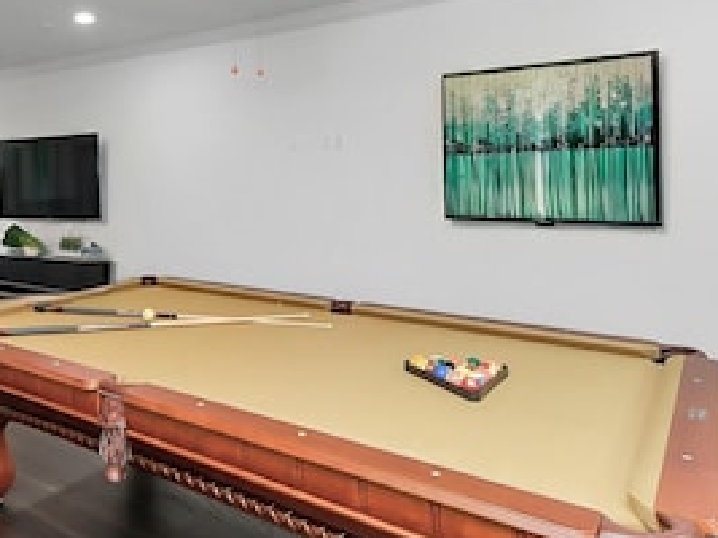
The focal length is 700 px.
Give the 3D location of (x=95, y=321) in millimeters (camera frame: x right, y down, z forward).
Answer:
(-1142, 221, 2874)

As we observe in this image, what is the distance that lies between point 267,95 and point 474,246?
6.74 feet

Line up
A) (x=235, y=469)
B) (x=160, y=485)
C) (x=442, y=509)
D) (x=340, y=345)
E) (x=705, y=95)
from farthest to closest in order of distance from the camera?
(x=705, y=95) > (x=160, y=485) > (x=340, y=345) > (x=235, y=469) > (x=442, y=509)

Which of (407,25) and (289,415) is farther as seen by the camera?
(407,25)

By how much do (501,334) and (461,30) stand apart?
252cm

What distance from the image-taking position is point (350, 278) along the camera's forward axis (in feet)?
17.0

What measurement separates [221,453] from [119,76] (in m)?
5.60

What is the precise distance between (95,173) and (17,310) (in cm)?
400

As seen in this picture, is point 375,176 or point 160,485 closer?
point 160,485

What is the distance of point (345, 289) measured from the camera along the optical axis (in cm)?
523

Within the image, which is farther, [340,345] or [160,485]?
[160,485]

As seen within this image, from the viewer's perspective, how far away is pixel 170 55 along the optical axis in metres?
6.03

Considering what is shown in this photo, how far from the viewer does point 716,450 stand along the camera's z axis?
1740 millimetres

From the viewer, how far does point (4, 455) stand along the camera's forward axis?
2.78 m

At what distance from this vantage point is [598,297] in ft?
14.5

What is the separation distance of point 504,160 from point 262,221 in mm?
2041

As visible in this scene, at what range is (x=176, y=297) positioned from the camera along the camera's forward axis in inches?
137

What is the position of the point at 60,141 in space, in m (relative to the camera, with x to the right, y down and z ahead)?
(-3.16, -1.34, 6.81)

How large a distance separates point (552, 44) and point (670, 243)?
4.28 feet

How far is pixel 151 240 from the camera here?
644 centimetres

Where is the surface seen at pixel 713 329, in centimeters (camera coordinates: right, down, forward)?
(180, 28, 416)

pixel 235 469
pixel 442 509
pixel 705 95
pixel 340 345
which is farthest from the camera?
pixel 705 95

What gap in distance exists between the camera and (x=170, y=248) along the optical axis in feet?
20.6
